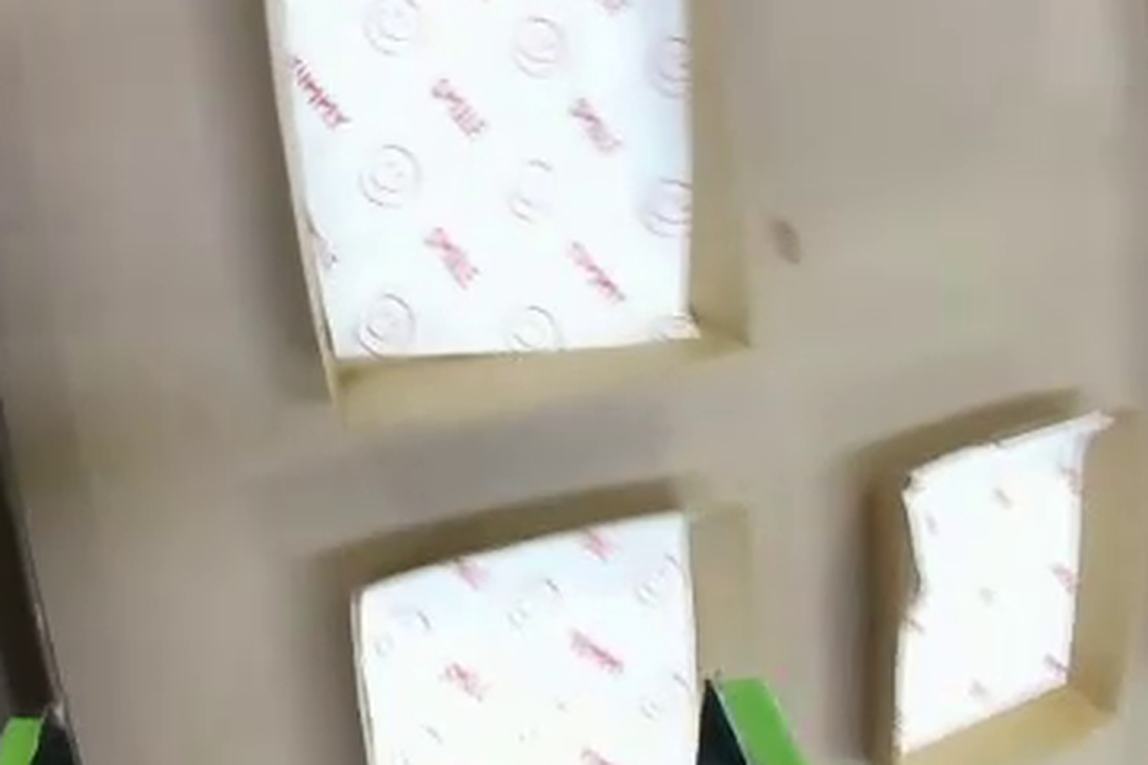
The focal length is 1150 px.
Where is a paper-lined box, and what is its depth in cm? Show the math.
Location: (513, 181)
Opposite edges: (288, 167), (721, 114)
Size in the image = √((721 − 288)² + (167 − 114)²) = 436 px
True size ≈ 13.4 cm
Depth = focal length × true size / size in the image = 1150 × 13.4 / 436 = 35.3 cm
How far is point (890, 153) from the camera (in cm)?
38.3
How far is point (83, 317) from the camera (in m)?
0.32
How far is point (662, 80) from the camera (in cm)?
34.2
